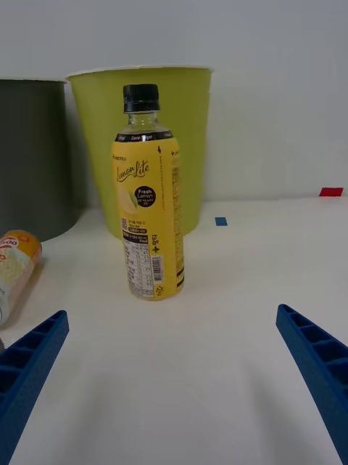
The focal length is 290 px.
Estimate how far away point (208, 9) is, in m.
0.44
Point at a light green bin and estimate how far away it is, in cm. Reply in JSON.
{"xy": [185, 131], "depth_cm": 36.8}
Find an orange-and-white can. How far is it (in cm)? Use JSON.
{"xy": [14, 266], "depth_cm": 30.3}
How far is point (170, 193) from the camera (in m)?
0.26
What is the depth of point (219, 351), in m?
0.24
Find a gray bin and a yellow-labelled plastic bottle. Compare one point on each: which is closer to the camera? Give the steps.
Gray bin: at (32, 156), depth ~ 39.3 cm
Yellow-labelled plastic bottle: at (148, 195), depth ~ 24.9 cm
Depths: 24.9 < 39.3
Answer: yellow-labelled plastic bottle
